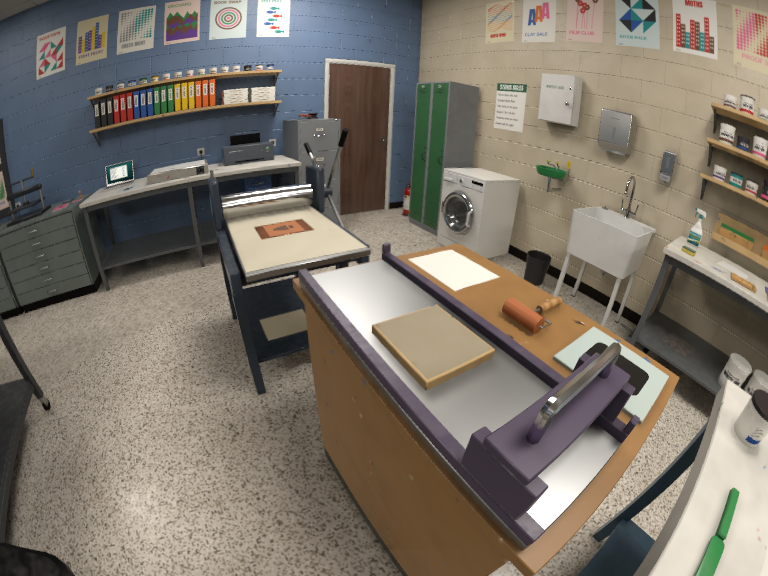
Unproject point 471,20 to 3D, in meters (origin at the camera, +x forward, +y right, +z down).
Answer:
(2.930, 1.025, -3.132)

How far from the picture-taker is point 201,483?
1.15m

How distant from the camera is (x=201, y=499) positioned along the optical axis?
1.08m

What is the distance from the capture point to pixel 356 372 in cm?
66.3

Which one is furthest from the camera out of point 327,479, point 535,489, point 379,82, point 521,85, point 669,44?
point 379,82

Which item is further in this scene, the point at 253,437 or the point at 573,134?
the point at 573,134

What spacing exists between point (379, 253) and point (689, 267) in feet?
8.95

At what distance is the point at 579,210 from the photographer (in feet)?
7.26

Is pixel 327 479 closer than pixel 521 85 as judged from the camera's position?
Yes

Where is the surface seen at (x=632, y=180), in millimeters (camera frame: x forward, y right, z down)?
(2120, 2052, -888)

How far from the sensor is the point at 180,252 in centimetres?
327.9

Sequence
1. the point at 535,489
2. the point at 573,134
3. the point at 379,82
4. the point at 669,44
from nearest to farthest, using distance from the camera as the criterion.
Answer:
the point at 535,489
the point at 669,44
the point at 573,134
the point at 379,82

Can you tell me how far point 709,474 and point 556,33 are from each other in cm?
345.7

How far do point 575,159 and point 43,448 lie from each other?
448.9 centimetres

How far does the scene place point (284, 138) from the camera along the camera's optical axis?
347.0 centimetres

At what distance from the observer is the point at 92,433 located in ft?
3.98

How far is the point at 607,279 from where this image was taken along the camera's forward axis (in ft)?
8.39

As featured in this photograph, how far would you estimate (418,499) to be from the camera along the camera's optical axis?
60.0cm

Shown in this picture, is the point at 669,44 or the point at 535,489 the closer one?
the point at 535,489

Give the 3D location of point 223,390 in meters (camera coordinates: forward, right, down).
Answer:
(1.668, -0.903, 0.577)

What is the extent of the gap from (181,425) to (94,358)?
1071 millimetres

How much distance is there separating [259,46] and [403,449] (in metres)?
4.02

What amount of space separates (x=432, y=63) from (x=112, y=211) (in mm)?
4347
